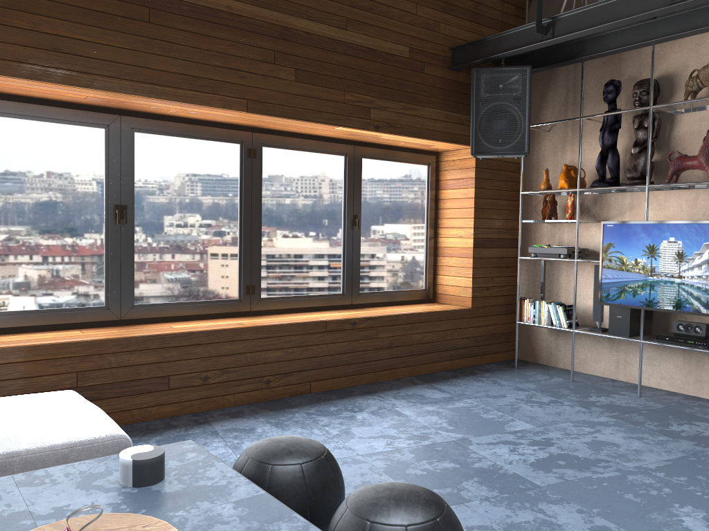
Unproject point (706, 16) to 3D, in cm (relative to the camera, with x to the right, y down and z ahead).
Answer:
(234, -165, 408)

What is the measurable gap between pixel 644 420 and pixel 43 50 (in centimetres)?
421

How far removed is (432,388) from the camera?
4696mm

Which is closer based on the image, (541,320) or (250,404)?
(250,404)

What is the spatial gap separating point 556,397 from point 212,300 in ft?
8.55

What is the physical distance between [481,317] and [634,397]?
1479mm

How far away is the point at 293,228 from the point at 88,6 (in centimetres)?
210

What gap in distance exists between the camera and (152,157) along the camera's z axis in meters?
4.16

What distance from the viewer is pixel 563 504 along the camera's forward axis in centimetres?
268

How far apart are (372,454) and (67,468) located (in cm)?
173

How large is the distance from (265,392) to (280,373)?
16 centimetres

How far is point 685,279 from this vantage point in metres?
4.17

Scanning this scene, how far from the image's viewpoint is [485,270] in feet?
18.3

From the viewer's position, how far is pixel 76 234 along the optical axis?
390 cm

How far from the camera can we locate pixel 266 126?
457 cm

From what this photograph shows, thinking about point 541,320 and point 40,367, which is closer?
point 40,367

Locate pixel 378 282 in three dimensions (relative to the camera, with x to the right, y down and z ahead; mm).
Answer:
(211, 161, 5424)

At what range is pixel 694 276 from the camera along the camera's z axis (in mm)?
4120

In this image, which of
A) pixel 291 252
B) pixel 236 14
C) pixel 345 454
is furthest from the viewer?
pixel 291 252

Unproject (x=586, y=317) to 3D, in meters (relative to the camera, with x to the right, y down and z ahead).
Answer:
(2.00, 0.46, 5.30)

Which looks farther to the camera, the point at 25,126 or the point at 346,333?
the point at 346,333

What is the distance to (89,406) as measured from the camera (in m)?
2.49

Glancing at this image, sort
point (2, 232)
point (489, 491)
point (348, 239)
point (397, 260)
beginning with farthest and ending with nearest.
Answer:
point (397, 260) > point (348, 239) > point (2, 232) > point (489, 491)
